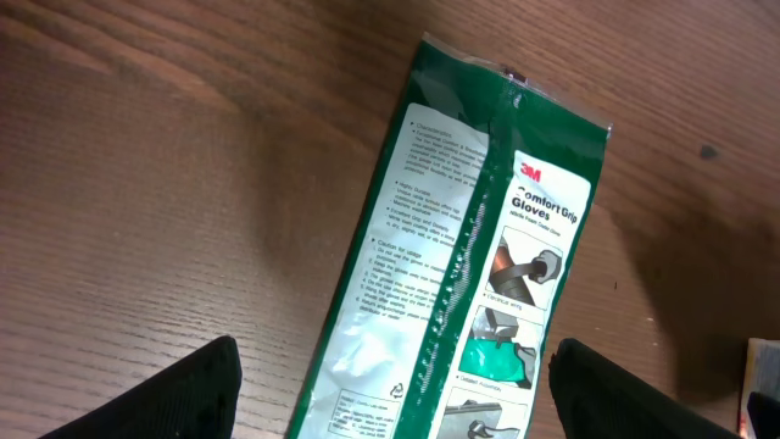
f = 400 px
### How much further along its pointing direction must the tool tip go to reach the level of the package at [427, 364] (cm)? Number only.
8.9

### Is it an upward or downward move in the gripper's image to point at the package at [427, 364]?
down

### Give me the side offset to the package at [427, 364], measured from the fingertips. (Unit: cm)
right 1.9

